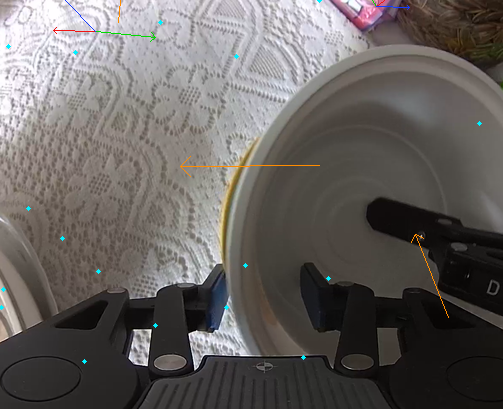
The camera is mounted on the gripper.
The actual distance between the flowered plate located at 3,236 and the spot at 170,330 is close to 181 mm.
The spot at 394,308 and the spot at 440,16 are 252 mm apart.
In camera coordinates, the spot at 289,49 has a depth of 247 mm.
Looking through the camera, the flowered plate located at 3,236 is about 171 mm away.
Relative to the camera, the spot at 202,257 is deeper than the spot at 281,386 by 156 mm.
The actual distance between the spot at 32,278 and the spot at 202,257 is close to 117 mm.
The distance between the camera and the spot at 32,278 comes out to 163 mm.
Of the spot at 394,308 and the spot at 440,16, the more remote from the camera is the spot at 440,16.
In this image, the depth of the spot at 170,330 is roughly 74 mm.
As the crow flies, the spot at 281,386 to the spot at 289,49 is 256 mm.
